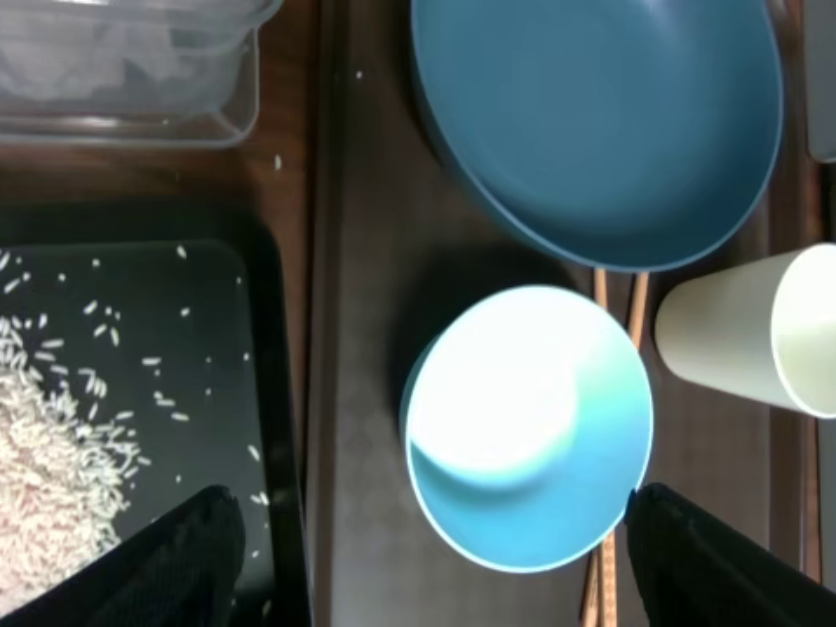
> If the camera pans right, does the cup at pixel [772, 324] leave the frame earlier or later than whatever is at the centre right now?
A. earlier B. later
B
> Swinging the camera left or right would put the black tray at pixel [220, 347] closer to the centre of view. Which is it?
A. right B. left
B
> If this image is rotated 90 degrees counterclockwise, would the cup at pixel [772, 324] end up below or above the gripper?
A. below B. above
B
